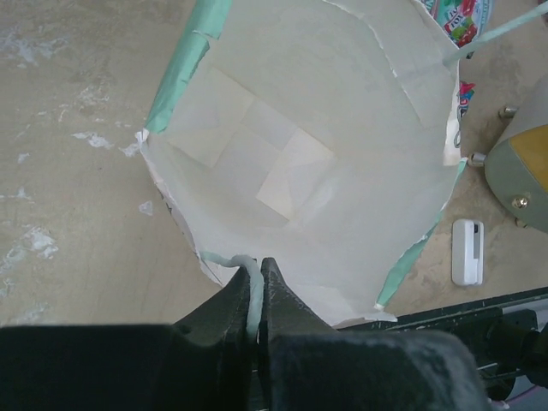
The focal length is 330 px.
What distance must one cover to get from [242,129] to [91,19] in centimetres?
21.1

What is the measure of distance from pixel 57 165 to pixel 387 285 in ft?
1.16

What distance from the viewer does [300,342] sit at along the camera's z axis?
32 mm

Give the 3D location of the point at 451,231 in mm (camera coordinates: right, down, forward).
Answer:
(282, 38, 539)

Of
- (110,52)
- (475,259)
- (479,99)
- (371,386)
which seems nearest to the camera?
(371,386)

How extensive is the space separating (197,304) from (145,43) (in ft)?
1.05

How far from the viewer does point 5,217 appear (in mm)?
339

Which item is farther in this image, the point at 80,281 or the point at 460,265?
the point at 460,265

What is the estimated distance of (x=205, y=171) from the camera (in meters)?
0.39

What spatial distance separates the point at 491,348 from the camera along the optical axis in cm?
52.6

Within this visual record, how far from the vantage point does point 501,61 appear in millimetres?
604

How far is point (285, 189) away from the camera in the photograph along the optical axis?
422 mm

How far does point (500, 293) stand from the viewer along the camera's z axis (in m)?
0.57

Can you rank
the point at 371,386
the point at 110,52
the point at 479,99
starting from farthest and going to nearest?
the point at 479,99 → the point at 110,52 → the point at 371,386

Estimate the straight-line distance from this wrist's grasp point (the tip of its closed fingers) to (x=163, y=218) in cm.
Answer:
27.4

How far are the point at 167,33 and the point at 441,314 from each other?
560 mm

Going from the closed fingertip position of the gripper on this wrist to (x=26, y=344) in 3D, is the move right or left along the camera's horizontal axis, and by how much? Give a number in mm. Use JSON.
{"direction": "left", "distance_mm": 16}

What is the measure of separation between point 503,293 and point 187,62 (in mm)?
638

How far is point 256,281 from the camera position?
0.11 metres

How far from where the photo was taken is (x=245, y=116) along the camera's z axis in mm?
406

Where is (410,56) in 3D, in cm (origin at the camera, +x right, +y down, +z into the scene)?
(8.9, -10.2, 22.2)

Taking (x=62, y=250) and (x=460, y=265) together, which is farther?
(x=460, y=265)

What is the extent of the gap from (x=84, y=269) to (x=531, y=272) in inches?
28.08

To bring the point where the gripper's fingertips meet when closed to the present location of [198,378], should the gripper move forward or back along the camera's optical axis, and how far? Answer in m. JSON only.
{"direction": "back", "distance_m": 0.102}

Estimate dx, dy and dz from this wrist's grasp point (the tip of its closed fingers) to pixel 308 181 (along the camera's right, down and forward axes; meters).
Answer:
(0.047, -0.059, 0.277)

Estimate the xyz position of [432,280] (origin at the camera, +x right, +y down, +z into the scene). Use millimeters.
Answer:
(243, 113, 520)
